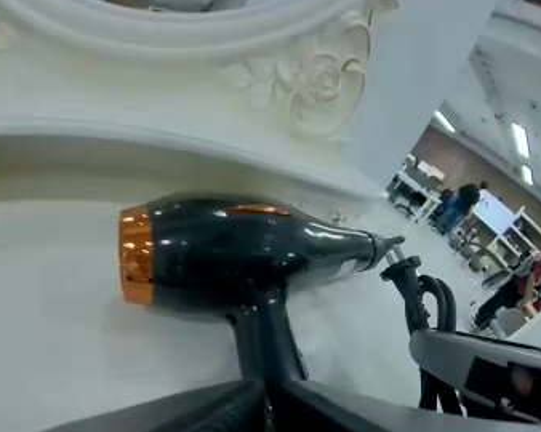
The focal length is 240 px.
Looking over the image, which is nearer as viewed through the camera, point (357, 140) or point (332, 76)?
point (332, 76)

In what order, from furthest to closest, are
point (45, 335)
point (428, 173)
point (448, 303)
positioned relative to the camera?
point (428, 173), point (448, 303), point (45, 335)

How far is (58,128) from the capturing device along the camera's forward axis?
0.153 meters

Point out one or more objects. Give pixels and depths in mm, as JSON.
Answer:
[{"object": "hair dryer", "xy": [232, 250], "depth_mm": 130}]

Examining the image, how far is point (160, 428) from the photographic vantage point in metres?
0.050

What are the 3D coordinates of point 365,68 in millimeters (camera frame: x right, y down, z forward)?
(144, -231, 343)

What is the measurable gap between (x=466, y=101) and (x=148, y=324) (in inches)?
208.81

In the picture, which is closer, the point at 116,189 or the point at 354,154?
the point at 116,189

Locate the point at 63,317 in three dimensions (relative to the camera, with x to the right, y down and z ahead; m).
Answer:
(-0.138, 0.062, 0.121)

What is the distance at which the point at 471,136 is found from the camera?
14.310ft

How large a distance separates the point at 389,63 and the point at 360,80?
0.092 metres

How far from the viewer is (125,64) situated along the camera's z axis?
22.3 cm

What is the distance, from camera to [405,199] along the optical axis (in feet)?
16.316

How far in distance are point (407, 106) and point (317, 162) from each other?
1.031 ft

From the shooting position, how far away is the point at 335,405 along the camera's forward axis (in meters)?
0.067

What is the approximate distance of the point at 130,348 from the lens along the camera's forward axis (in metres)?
0.127

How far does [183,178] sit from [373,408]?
0.263m

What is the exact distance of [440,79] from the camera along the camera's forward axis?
1.534 feet
